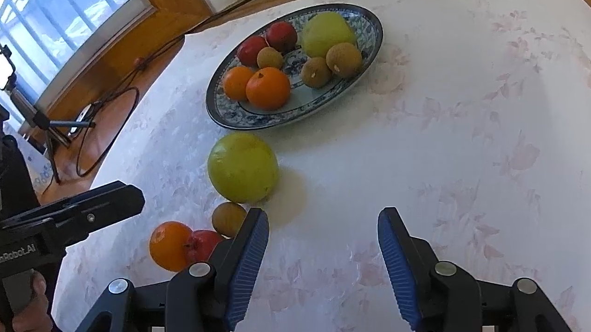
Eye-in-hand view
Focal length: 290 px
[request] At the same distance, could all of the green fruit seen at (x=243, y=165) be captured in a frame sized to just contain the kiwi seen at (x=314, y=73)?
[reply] no
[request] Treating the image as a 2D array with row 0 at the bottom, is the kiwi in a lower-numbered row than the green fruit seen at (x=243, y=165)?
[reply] no
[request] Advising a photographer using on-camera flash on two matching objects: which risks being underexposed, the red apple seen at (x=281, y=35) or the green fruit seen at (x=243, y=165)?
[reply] the red apple
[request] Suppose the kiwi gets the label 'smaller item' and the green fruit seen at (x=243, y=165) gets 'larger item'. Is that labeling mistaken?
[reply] no
